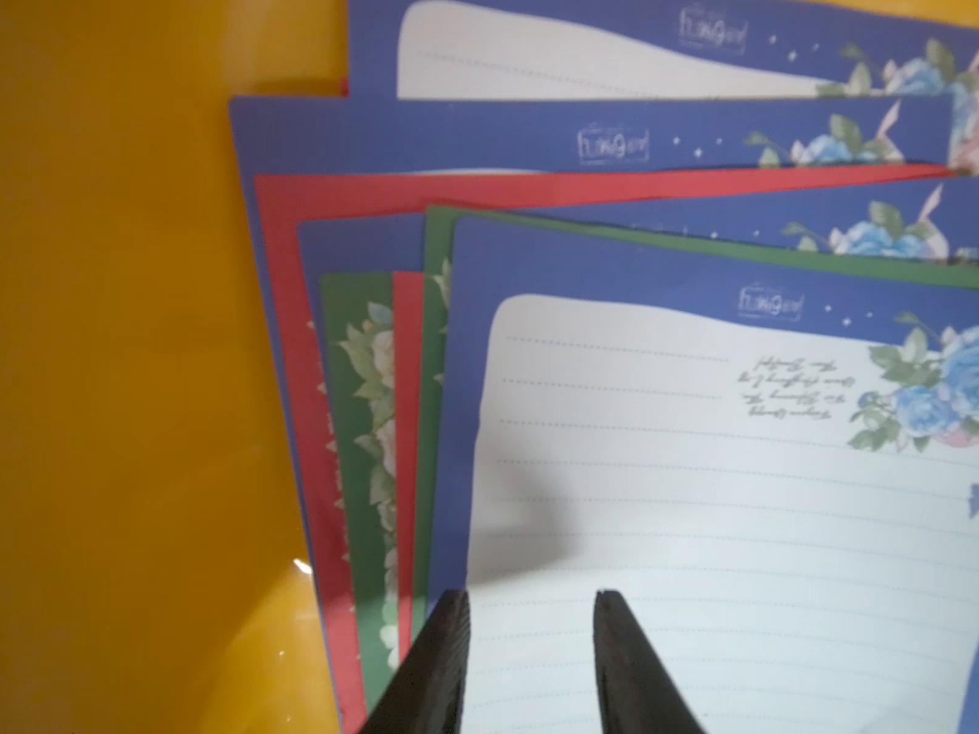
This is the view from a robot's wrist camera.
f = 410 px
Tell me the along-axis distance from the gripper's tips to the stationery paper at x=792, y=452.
3 cm
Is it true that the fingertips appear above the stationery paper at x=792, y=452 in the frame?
no
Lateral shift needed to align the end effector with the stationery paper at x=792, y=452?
7 cm right
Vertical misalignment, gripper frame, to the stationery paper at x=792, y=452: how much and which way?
2 cm up
